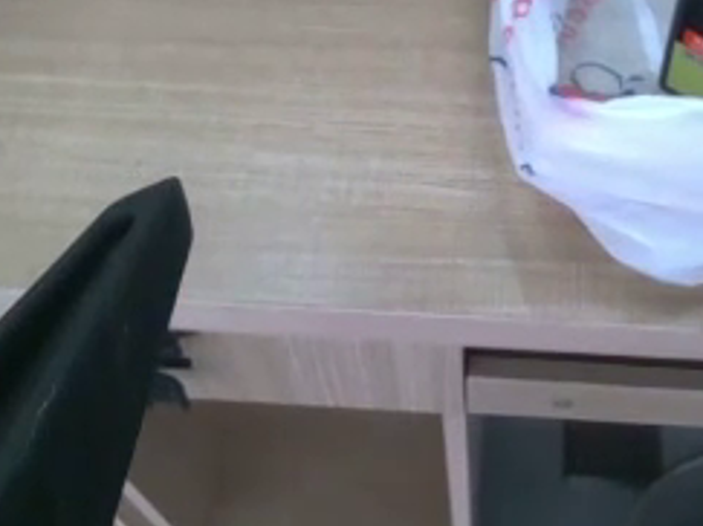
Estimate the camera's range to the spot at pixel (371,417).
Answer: 40.8 inches.
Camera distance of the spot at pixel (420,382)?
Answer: 20.9 inches.
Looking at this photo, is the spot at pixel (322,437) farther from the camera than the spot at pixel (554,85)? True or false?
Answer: True.
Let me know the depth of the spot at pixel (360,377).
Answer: 20.9 inches.
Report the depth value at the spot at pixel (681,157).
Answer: 14.8 inches.
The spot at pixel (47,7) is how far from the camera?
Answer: 22.2 inches.
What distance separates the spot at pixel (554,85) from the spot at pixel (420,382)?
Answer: 8.1 inches.
